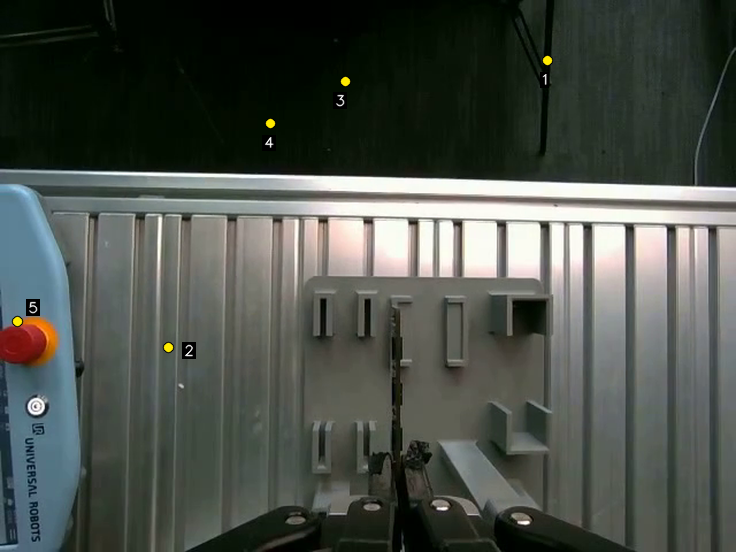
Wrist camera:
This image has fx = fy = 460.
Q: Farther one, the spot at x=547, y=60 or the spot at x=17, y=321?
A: That would be the spot at x=547, y=60.
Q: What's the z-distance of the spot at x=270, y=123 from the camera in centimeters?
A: Around 122.0 centimeters.
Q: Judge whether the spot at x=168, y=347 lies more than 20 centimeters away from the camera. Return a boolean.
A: True
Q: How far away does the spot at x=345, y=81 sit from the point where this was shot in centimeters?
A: Roughly 123.2 centimeters.
